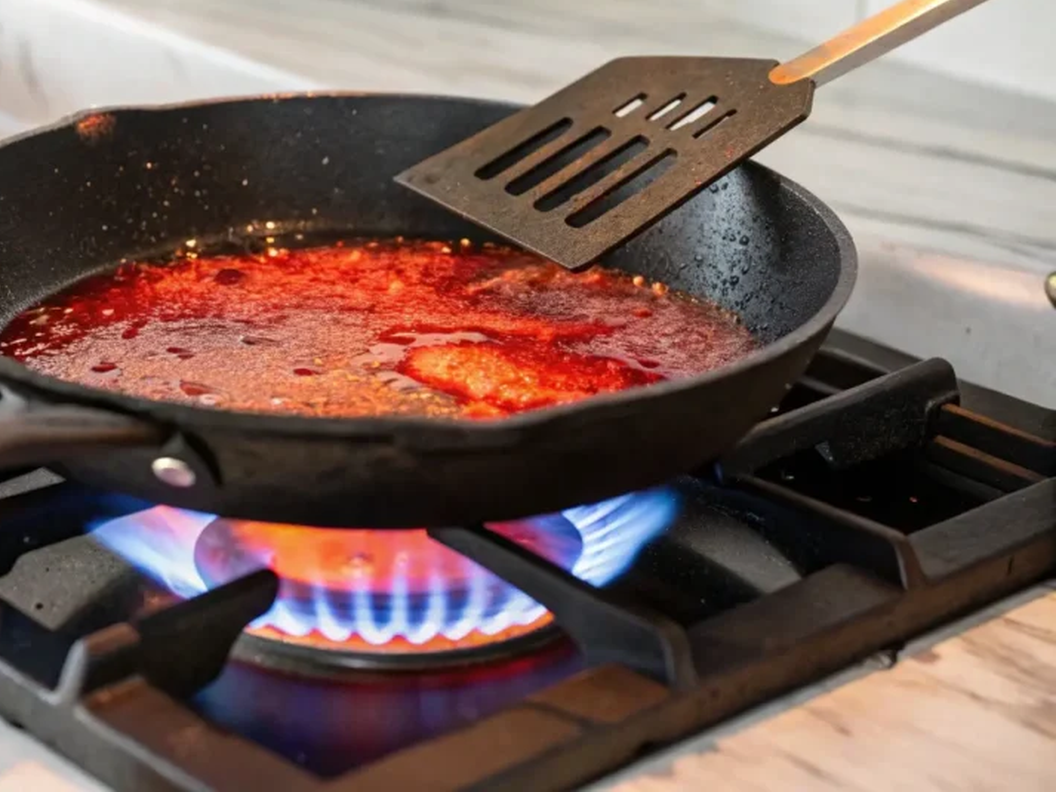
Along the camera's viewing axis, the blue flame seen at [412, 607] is 799 millimetres out.
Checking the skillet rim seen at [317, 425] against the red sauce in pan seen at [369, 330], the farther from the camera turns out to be the red sauce in pan.
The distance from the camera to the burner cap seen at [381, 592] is 805 millimetres.
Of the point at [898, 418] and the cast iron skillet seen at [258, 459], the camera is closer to the cast iron skillet seen at [258, 459].
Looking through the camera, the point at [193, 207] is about 1024 millimetres away.
